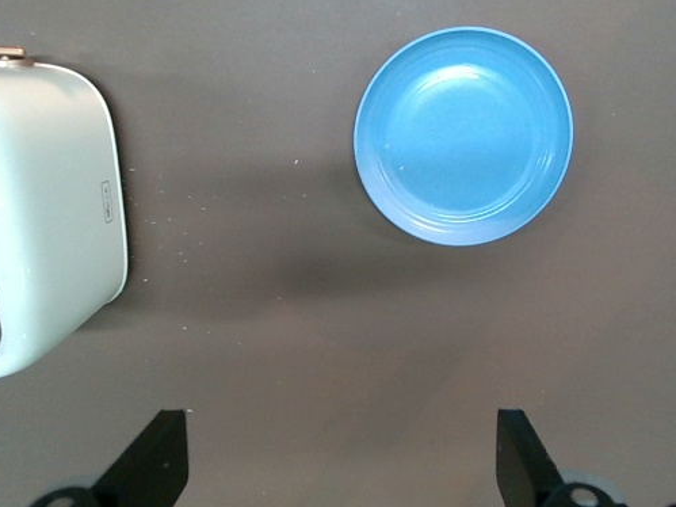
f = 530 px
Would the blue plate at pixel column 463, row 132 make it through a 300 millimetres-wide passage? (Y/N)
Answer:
Y
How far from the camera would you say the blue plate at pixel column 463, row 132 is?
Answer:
approx. 490 millimetres
